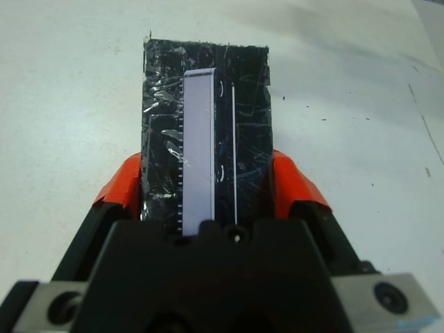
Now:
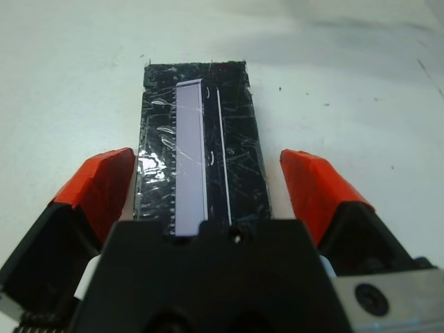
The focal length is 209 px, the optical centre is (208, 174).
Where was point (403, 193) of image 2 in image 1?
[384, 231]
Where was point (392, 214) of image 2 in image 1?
[374, 253]
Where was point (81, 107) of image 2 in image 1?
[41, 121]
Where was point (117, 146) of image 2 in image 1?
[92, 177]
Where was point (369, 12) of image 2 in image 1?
[364, 28]
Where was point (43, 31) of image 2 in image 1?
out of view
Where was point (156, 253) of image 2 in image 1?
on the gripper
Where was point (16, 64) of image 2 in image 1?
out of view
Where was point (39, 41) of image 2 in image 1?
out of view
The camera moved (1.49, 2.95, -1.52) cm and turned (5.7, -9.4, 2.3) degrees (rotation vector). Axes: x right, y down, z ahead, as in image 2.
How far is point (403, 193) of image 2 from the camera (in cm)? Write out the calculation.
Same point in image 1: (384, 231)
Lens distortion: small
Corrected for the turn = (384, 231) rotated by (-5.7, 9.4, -2.3) degrees = (464, 257)
Parallax in y = 257 - 193 = 64 px
Pixels from centre = 257 - 174 = 83 px
Depth = (focal length × move down - pixels from centre × move ahead) / parallax = (209 × 2.95 - 83 × (-1.52)) / 64 = (616.55 - (-126.16)) / 64 = 742.71 / 64 = 11.6 cm
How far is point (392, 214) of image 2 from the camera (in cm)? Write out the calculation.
Same point in image 1: (374, 253)
Lens distortion: small
Corrected for the turn = (374, 253) rotated by (-5.7, 9.4, -2.3) degrees = (454, 285)
Parallax in y = 285 - 214 = 71 px
Pixels from centre = 285 - 174 = 111 px
Depth = (focal length × move down - pixels from centre × move ahead) / parallax = (209 × 2.95 - 111 × (-1.52)) / 71 = (616.55 - (-168.72)) / 71 = 785.27 / 71 = 11.1 cm
